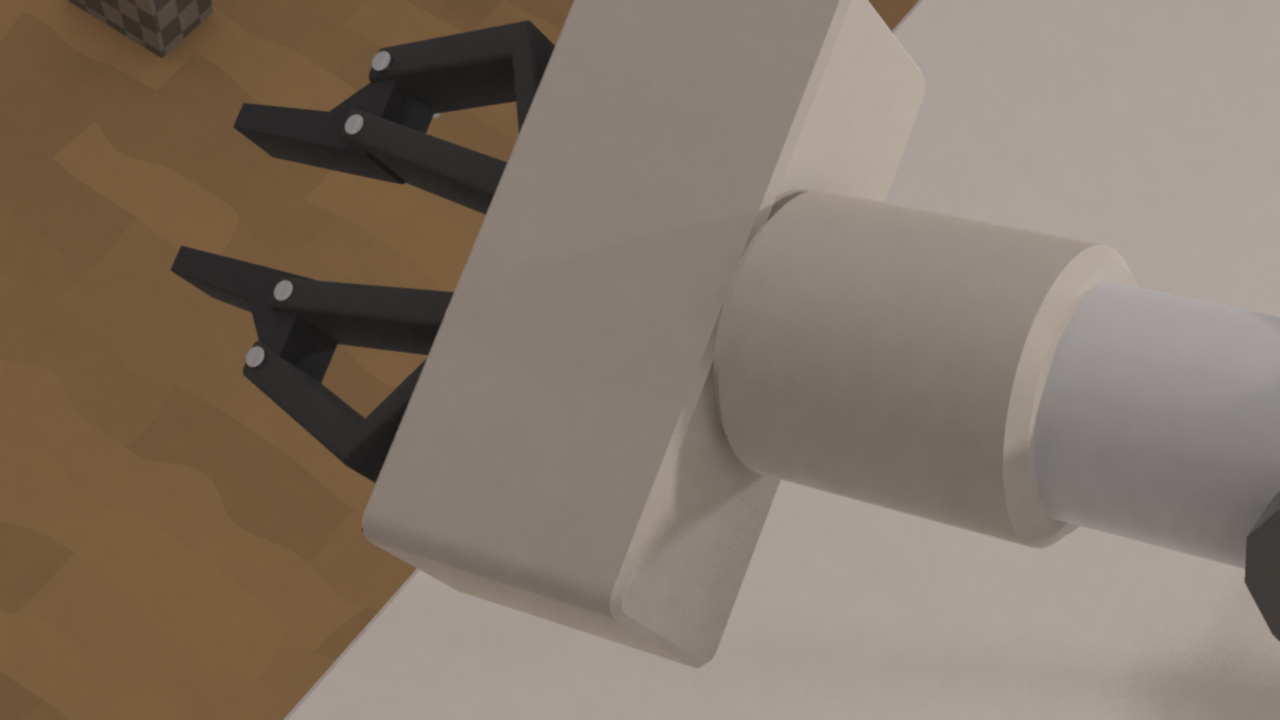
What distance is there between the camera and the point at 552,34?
2.16 meters

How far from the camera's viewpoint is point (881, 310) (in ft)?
1.38

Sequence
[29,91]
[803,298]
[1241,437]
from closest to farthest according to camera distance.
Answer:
[1241,437] → [803,298] → [29,91]

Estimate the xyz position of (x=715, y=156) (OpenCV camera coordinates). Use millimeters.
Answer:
(14, -38, 456)

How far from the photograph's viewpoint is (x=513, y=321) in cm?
46.3

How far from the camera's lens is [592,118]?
472 mm

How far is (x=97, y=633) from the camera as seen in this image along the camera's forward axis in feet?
5.99

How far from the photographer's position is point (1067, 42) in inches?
36.85

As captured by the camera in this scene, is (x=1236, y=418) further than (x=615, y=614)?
No

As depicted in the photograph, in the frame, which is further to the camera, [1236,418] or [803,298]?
[803,298]

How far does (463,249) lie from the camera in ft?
6.65

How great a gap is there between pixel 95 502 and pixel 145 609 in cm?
10.4

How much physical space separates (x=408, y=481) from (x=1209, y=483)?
150 millimetres

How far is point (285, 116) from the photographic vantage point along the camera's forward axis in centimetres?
52.6

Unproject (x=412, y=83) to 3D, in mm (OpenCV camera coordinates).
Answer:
(-48, -59, 517)

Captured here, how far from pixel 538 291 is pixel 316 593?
4.647 ft

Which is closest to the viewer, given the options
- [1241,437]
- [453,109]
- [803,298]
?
[1241,437]

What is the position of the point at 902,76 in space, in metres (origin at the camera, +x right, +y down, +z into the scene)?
(0.052, -0.056, 0.481)

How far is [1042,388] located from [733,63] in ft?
0.31

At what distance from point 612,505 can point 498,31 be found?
11.8 centimetres

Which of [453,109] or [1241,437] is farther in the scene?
[453,109]

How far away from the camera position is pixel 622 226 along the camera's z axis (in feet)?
1.51

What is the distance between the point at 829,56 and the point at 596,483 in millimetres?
91
